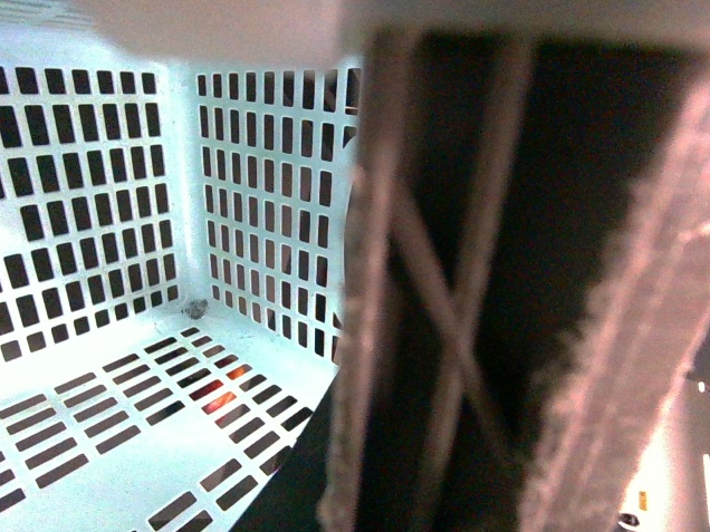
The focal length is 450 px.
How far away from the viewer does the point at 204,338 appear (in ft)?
1.08

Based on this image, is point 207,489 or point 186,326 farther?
point 186,326

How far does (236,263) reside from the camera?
32.9 centimetres

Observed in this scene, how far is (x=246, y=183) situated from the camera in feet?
0.98

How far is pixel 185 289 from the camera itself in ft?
1.15

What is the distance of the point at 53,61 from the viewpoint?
23.9cm

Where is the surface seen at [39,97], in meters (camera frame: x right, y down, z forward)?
(-0.171, -0.091, 0.240)

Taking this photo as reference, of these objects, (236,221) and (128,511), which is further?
(236,221)

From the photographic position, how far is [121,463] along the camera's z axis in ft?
0.79

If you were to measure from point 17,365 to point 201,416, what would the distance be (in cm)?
11.8

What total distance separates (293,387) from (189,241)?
0.451ft

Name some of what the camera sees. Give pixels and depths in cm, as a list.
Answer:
- basket (108, 165): 27.8 cm

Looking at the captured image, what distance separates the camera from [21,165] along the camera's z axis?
0.798ft

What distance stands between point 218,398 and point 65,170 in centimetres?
16.6

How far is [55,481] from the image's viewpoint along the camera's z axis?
0.745 ft

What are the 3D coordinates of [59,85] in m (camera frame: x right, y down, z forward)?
(-0.164, -0.100, 0.245)

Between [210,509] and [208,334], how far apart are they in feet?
0.45

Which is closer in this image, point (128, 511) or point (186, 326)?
point (128, 511)
